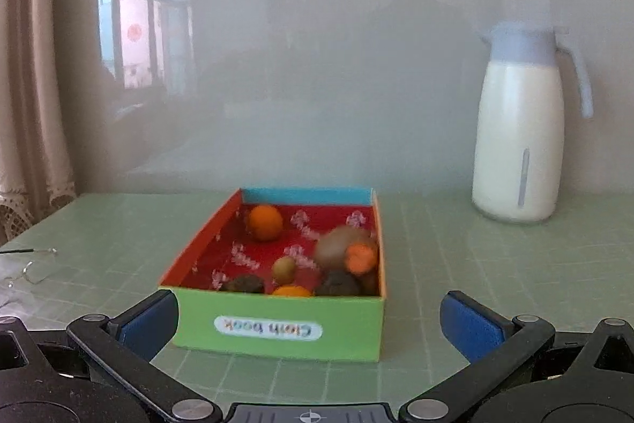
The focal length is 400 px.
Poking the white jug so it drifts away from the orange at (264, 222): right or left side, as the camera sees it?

Left.

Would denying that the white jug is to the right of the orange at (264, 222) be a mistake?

Yes.

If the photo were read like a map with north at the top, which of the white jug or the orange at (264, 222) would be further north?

The white jug.

